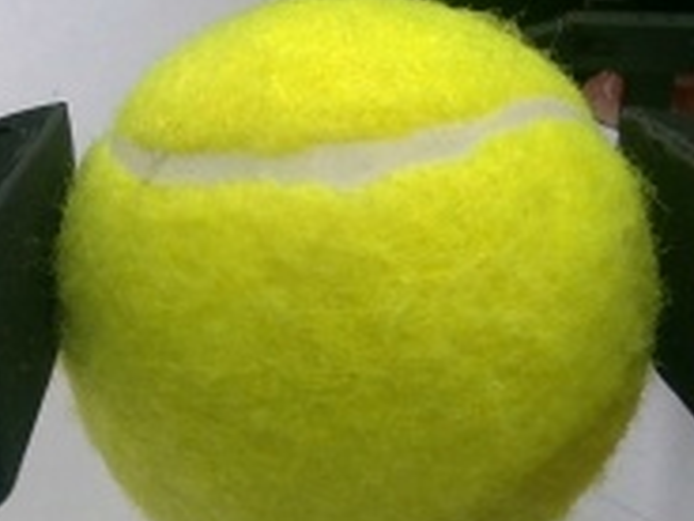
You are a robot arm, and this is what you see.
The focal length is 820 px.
Question: How far away from the viewer does the ball located at (x=360, y=281) sit (inches)? A rough figure will do. Format: JSON
Answer: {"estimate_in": 2}

Question: Please tell me the depth of pixel (x=24, y=504) as seen from the camera. In inches, please. A rough figure will do. Format: JSON
Answer: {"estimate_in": 10}

Question: Looking at this photo, what's the depth of pixel (x=32, y=349) (inches)? A rough figure will do. Format: JSON
Answer: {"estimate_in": 3}

Question: In terms of distance to the camera, which is greater: pixel (x=99, y=130) or pixel (x=556, y=383)? Format: JSON
Answer: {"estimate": "pixel (x=99, y=130)"}

